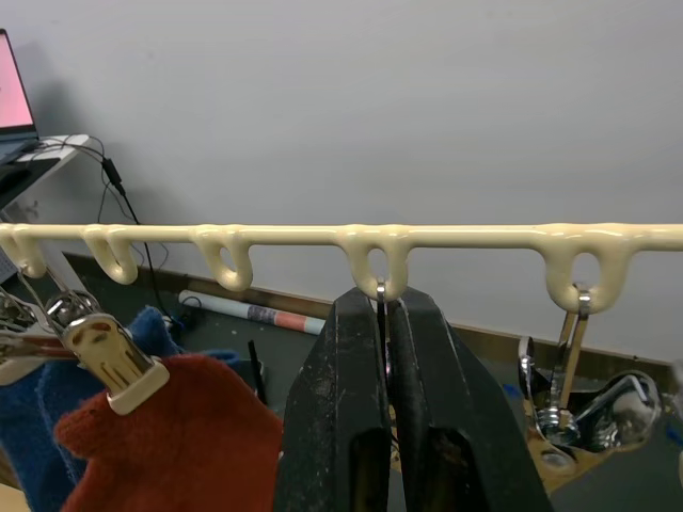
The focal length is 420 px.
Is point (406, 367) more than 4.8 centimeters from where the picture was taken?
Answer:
Yes
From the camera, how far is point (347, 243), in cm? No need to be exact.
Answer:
9 centimeters
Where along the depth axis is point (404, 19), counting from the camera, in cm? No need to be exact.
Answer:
71 centimeters
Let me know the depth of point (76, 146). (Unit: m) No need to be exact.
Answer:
0.92 meters
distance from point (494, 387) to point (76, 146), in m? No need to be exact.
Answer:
1.09 meters
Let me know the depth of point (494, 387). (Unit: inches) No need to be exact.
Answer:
3 inches
